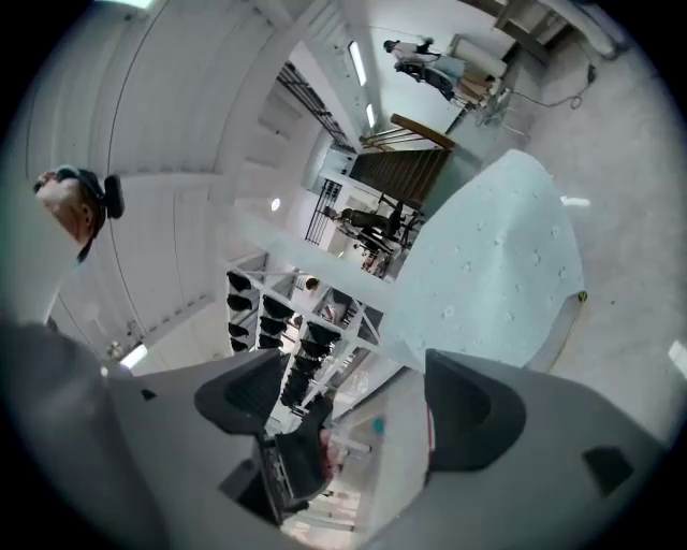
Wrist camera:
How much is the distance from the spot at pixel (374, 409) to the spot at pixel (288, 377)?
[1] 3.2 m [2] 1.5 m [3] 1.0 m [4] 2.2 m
[3] 1.0 m
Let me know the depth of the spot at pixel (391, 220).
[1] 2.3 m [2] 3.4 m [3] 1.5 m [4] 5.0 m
[1] 2.3 m
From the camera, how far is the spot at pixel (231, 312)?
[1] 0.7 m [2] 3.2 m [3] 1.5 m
[3] 1.5 m
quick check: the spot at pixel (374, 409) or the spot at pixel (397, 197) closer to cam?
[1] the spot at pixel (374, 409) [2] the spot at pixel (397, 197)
[1] the spot at pixel (374, 409)
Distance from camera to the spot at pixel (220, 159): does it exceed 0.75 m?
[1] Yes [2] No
[1] Yes
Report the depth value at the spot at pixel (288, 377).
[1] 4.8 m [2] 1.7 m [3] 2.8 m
[2] 1.7 m
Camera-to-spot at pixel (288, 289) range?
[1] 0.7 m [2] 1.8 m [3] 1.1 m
[2] 1.8 m
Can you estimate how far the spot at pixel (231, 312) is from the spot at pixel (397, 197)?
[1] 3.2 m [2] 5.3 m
[1] 3.2 m
